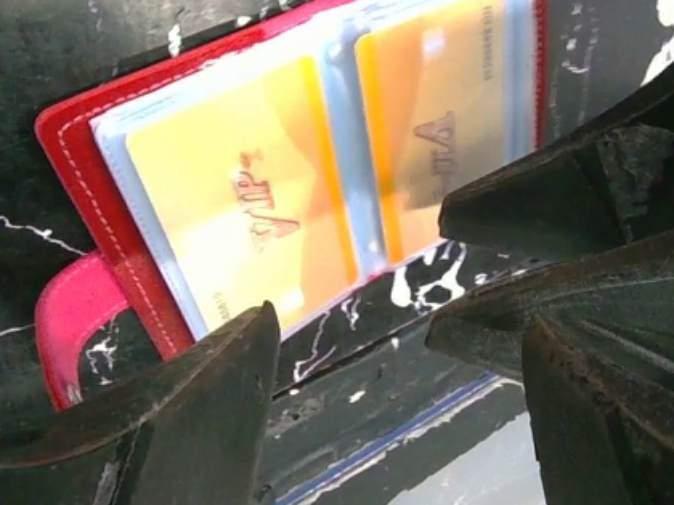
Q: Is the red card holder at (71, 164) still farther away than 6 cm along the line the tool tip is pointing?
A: no
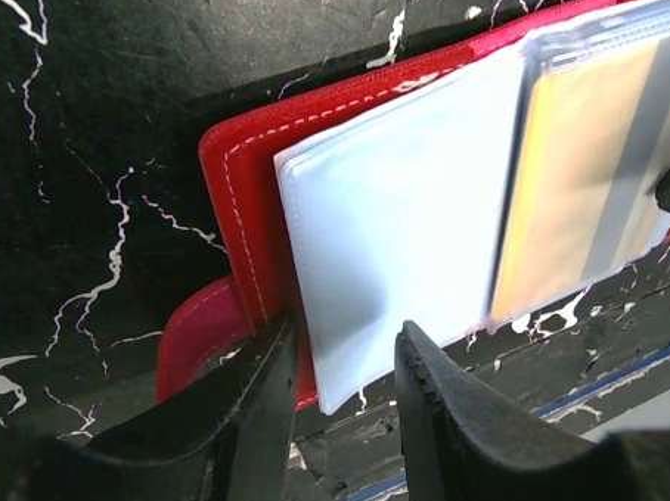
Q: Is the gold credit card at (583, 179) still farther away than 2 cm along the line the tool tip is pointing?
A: yes
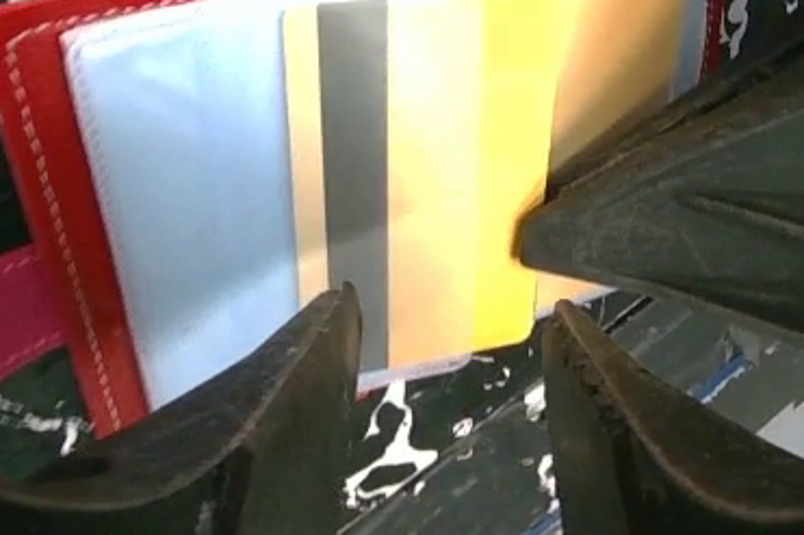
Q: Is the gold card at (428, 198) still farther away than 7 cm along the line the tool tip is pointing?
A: no
